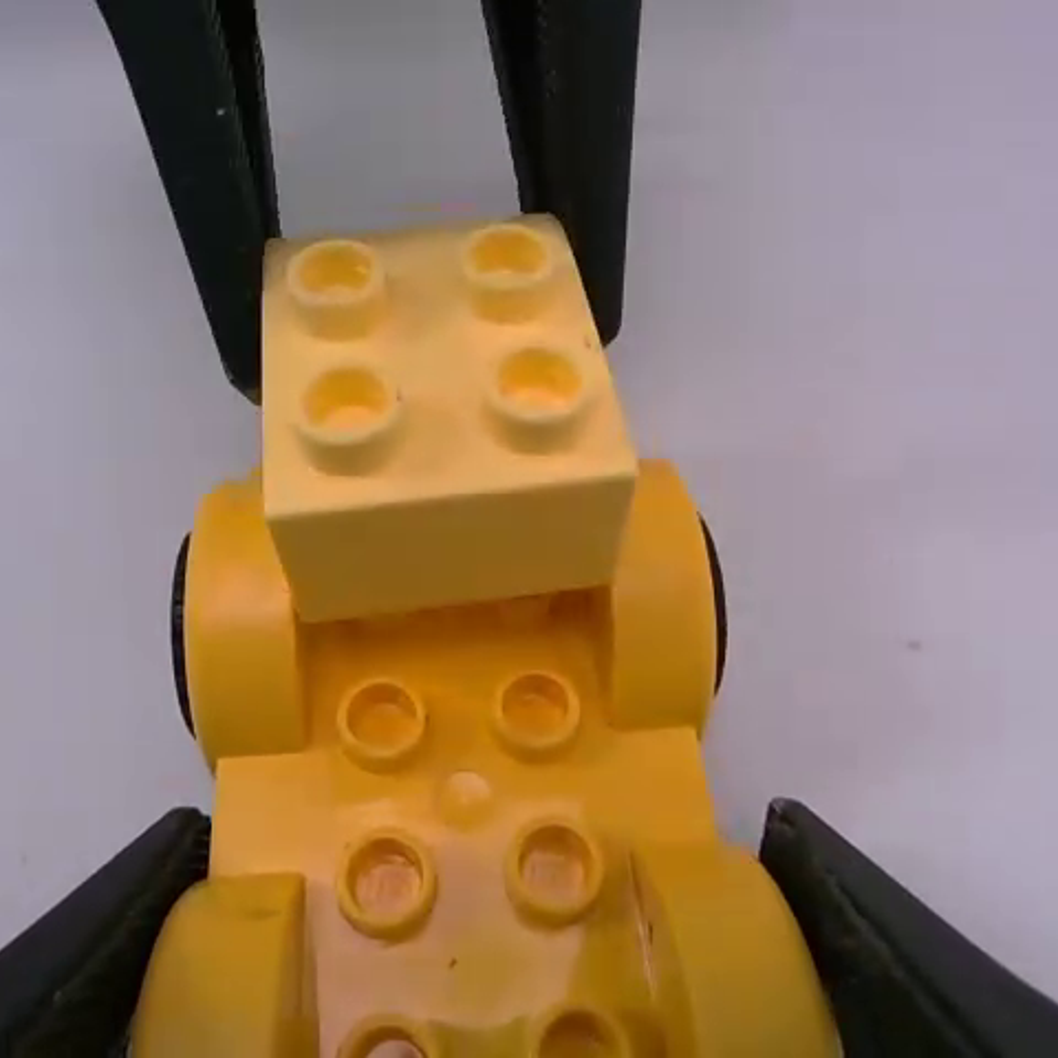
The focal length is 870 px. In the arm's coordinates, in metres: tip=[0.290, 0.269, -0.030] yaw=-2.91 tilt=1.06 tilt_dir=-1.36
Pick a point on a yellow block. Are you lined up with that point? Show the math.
Yellow block: at (448, 457)
Where the gripper would land if lowered vertically: (485, 856)
Gap right in the image ~ -0.004 m
Gap up in the image ~ 0.023 m
Image right, in the arm's axes = (cos(yaw), sin(yaw)) = (cos(-2.91), sin(-2.91)) = (-0.973, -0.230)
Image up, in the arm's axes = (-sin(yaw), cos(yaw)) = (0.230, -0.973)
Move = gap right * image right + gap up * image up = -0.004 * (-0.973, -0.230) + 0.023 * (0.230, -0.973) = (0.009, -0.021) m
New position = tip + move = (0.290, 0.269) + (0.009, -0.021) = (0.299, 0.248) m
Length of the move = sqrt(0.009**2 + (-0.021)**2) = 0.023 m
Lined up (within 0.02 m)? 0.023 >= 0.02, so no
